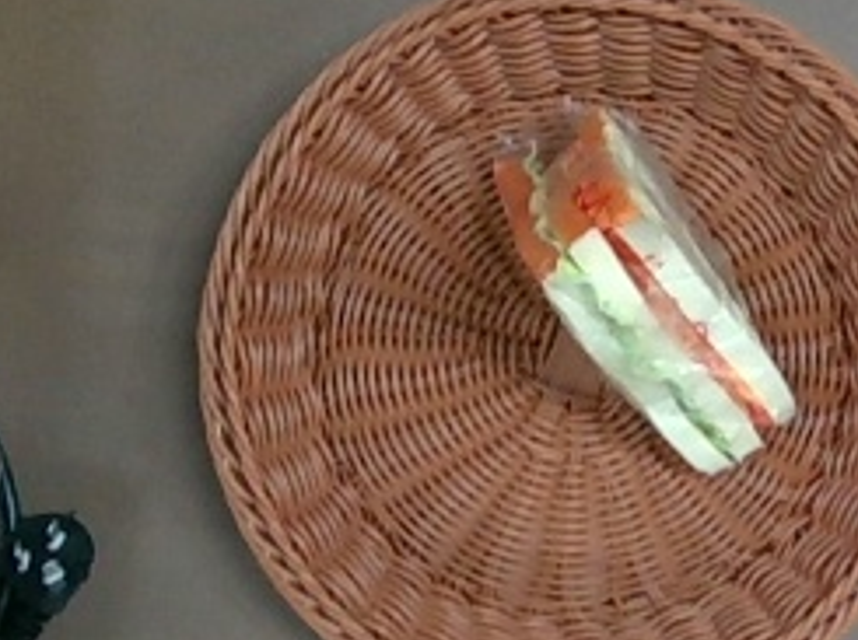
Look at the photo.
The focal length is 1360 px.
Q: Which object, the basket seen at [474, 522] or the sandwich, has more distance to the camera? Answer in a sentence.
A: My answer is the basket.
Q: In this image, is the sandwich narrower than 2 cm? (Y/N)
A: N.
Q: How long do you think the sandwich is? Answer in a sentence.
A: It's about 14.0 cm long.
